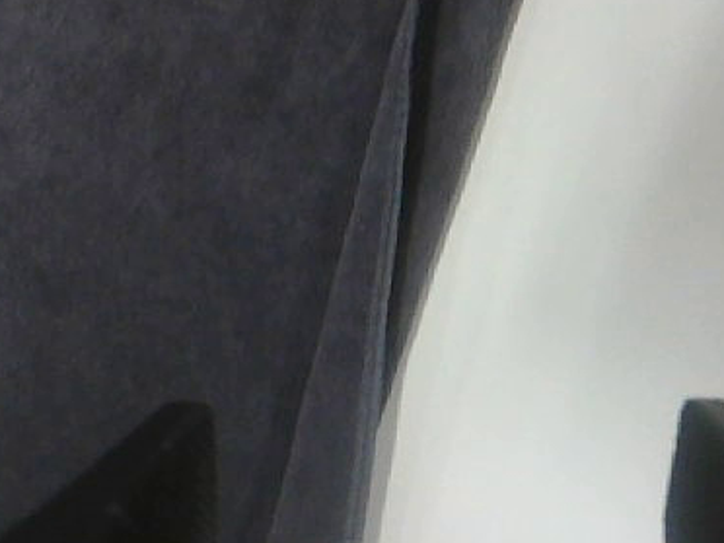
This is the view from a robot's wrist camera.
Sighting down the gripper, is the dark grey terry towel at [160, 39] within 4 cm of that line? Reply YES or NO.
NO
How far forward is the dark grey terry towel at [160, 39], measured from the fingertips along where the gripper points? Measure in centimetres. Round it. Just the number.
17
